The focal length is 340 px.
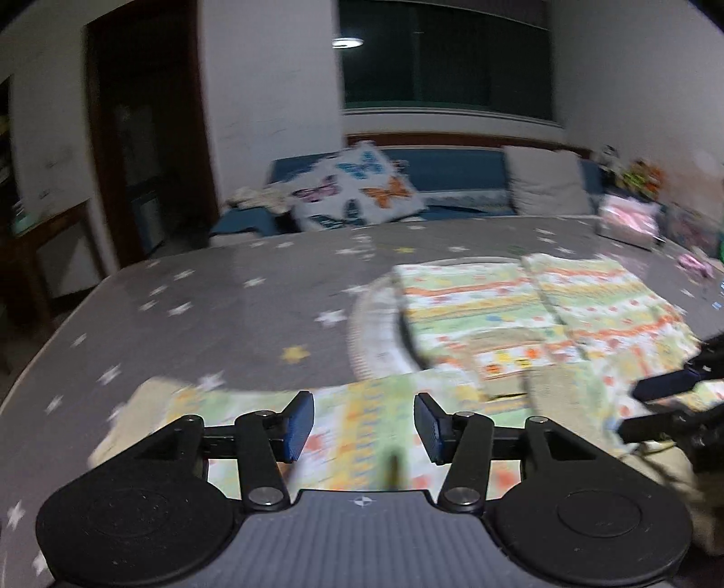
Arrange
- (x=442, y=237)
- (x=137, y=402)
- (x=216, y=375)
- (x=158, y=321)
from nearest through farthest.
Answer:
(x=137, y=402)
(x=216, y=375)
(x=158, y=321)
(x=442, y=237)

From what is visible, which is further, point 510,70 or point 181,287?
point 510,70

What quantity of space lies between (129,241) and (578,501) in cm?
263.3

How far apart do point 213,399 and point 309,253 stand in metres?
0.294

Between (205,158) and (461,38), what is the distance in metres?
2.265

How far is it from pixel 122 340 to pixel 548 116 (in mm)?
3482

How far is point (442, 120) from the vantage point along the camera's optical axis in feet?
7.142

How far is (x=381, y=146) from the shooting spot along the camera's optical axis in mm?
1925

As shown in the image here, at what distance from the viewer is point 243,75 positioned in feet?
4.759

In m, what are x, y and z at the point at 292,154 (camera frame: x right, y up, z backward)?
(-0.421, 0.955, -1.762)

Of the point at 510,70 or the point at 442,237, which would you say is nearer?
the point at 442,237

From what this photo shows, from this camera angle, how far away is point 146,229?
2572 millimetres

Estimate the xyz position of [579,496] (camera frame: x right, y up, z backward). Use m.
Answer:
(0.044, -0.036, -0.051)

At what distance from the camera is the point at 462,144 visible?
2.050m

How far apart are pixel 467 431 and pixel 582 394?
0.562 feet

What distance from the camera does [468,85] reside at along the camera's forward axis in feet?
7.331

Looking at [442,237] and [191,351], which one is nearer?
[191,351]

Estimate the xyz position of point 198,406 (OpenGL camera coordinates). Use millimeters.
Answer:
(-120, -64, -217)

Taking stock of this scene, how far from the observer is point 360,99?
221.1 centimetres

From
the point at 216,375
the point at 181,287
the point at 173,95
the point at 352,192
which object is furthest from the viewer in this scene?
the point at 173,95

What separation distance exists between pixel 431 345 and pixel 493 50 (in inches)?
122.97

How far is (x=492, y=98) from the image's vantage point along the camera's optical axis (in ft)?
7.547

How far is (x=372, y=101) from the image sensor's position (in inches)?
87.63
